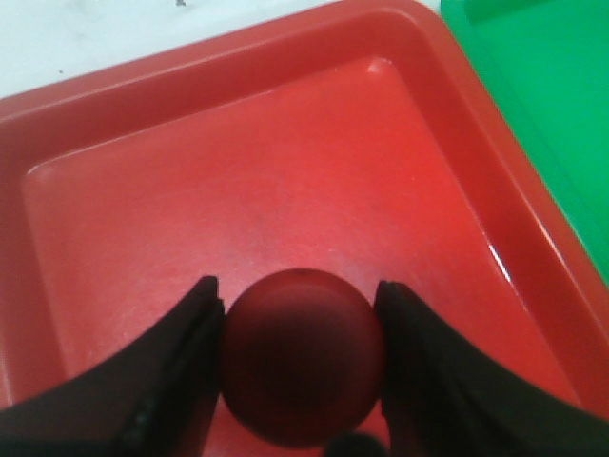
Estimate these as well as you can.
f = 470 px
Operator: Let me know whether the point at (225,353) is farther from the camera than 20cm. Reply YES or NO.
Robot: NO
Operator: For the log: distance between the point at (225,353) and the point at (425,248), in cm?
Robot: 16cm
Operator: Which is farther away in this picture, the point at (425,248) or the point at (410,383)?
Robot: the point at (425,248)
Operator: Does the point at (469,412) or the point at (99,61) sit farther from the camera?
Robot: the point at (99,61)
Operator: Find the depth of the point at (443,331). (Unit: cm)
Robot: 9cm
